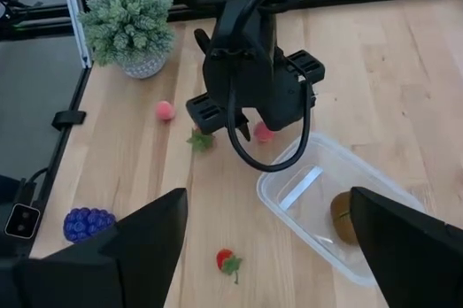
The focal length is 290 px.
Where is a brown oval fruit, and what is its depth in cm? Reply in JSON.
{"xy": [340, 210], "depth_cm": 34.3}
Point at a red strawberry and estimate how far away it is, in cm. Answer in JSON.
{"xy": [227, 260], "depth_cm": 35.7}
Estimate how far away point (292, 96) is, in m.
0.30
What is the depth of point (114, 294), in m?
0.06
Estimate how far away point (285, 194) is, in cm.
39.9
